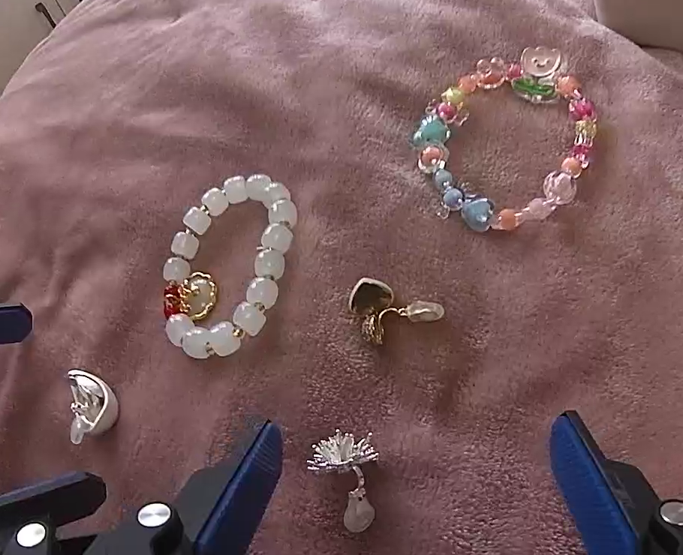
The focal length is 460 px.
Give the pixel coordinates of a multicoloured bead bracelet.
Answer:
[507,146]

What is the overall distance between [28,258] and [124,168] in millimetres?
68

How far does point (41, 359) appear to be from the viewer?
166mm

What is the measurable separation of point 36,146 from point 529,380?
0.956 ft

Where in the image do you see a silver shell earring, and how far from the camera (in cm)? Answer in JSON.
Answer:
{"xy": [93, 403], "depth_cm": 14.8}

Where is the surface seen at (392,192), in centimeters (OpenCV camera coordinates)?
(1.7, -2.9, 15.6)

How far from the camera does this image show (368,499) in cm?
11.7

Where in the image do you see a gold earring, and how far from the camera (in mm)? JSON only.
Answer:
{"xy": [383, 309], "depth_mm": 139}

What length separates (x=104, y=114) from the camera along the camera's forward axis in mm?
225

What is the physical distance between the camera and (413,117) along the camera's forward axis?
169 millimetres

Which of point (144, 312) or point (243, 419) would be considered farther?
point (144, 312)

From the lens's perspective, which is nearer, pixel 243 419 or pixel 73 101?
pixel 243 419

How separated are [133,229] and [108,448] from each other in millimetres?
88

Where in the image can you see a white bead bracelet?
[230, 268]

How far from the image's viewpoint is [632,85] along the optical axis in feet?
0.493

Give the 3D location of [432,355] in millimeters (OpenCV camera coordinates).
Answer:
(26, 23, 130)

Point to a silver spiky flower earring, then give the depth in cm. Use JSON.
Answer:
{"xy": [344, 454], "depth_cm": 12.3}

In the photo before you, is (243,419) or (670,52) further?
(670,52)

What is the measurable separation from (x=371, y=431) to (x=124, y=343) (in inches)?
3.91

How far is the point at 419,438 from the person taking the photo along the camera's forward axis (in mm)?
120

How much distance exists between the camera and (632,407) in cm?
10.3

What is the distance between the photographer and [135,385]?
151 mm
